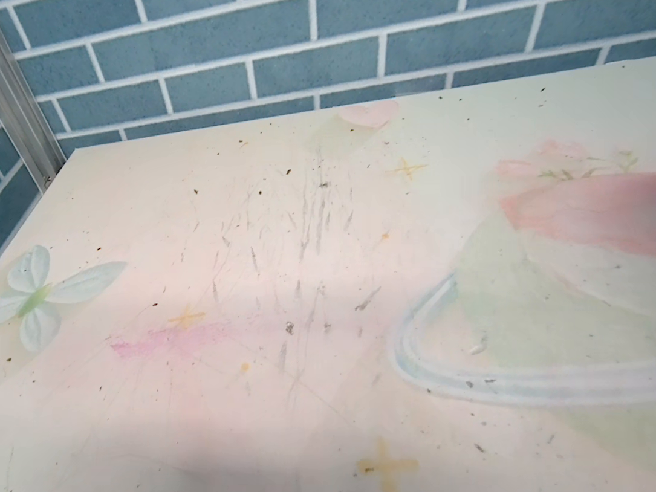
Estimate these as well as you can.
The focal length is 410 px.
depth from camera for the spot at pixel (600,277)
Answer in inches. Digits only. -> 9.8
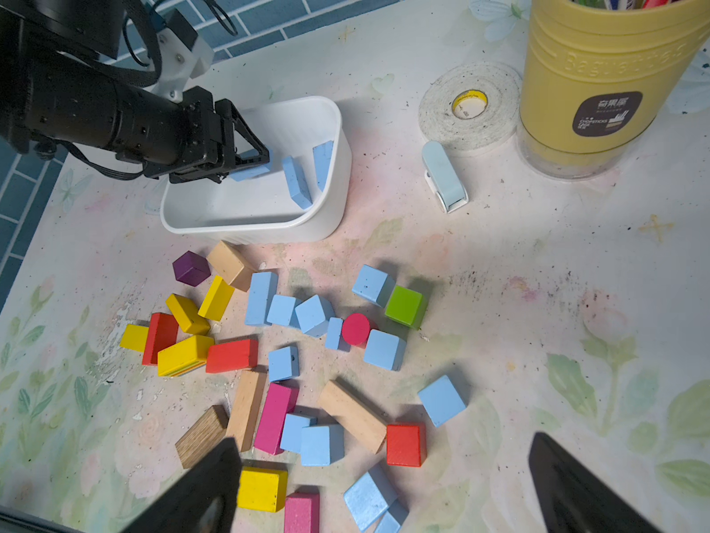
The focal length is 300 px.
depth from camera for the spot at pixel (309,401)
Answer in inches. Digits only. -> 12.6
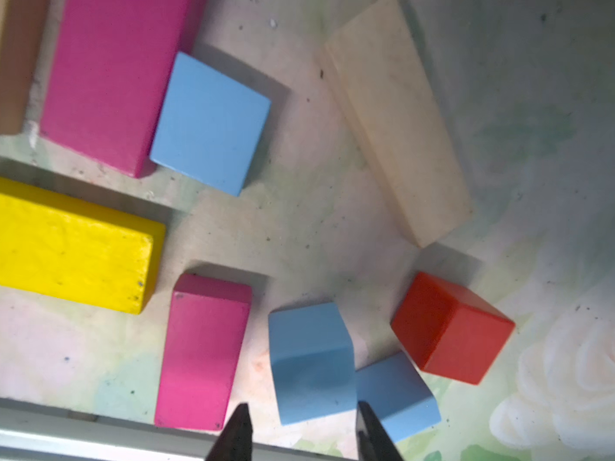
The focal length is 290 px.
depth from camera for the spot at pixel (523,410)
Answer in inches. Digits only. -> 6.7
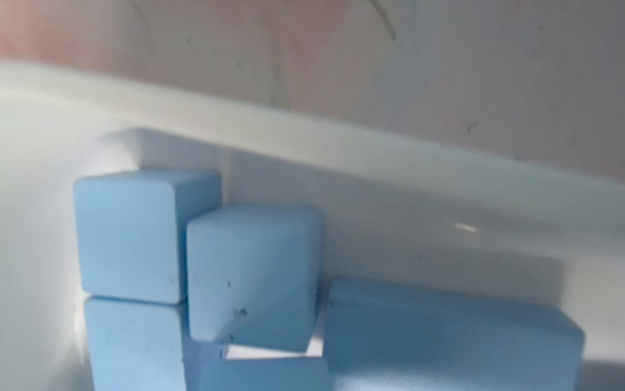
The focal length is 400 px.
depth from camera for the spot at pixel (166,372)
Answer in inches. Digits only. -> 4.0
